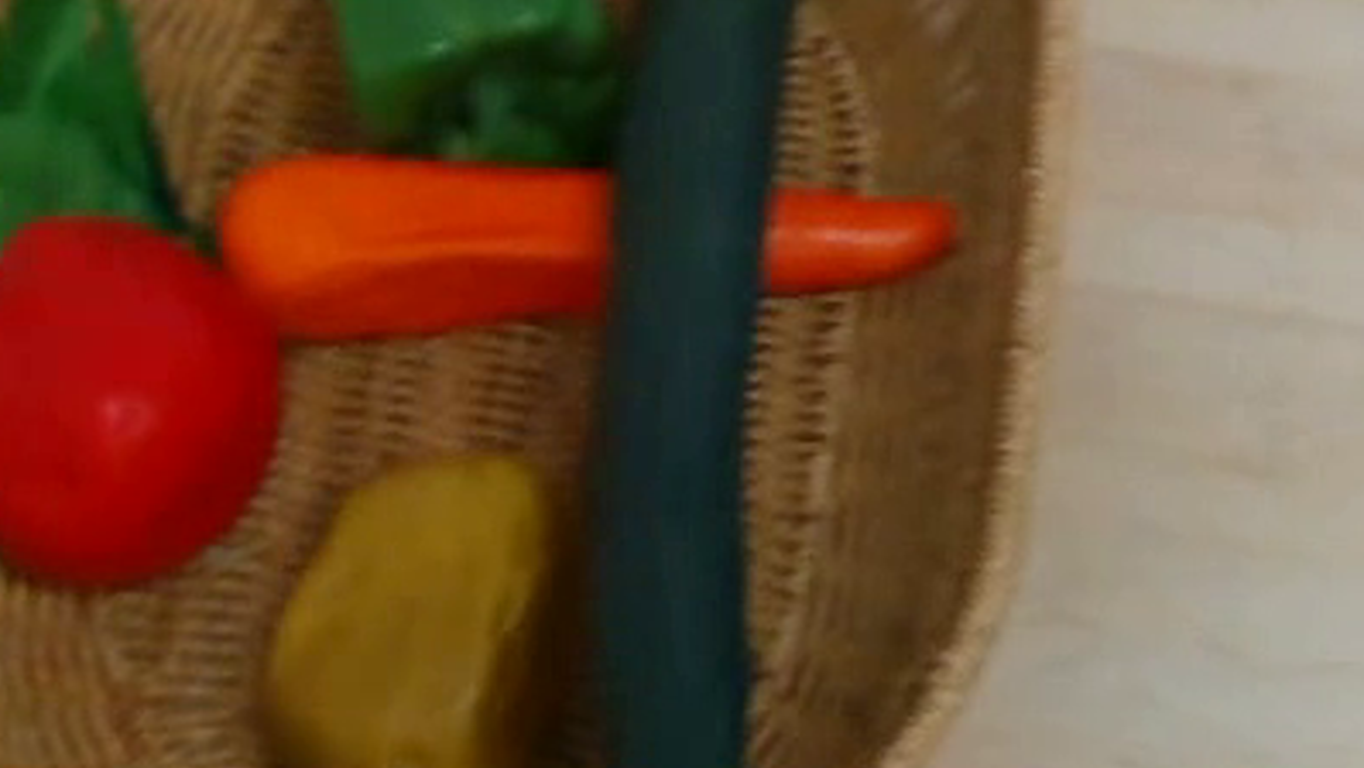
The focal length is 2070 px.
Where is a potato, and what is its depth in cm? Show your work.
Pixel: (406, 656)
Edge pixels: (272, 641), (552, 668)
Span in pixels = √((552 − 272)² + (668 − 641)²) = 281 px
Real span ≈ 5.9 cm
Distance from the camera = focal length × real span / span in pixels = 2070 × 5.9 / 281 = 43.5 cm
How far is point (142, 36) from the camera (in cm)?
53.5
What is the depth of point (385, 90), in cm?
48.4
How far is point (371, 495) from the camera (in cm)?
45.9
